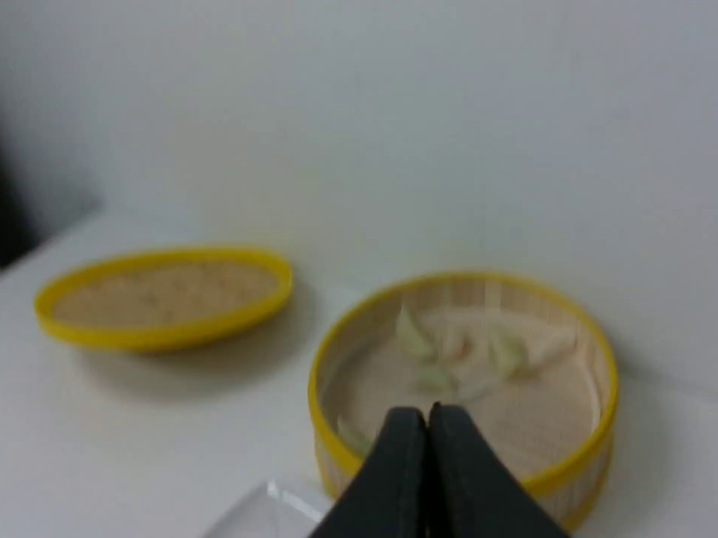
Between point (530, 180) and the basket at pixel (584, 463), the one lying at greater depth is point (530, 180).
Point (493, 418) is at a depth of 536 millimeters.
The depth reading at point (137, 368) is 718 millimeters.
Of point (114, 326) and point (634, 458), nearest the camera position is point (634, 458).
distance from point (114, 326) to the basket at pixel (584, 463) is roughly 467 millimeters
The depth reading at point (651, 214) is 516 millimeters.
